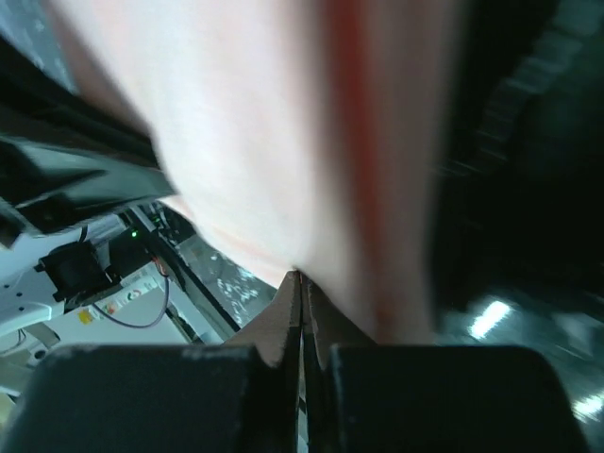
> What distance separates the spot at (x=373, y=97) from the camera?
roughly 0.08 m
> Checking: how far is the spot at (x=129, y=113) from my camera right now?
roughly 0.19 m
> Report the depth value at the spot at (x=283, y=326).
roughly 0.09 m
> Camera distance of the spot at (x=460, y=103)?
roughly 0.07 m
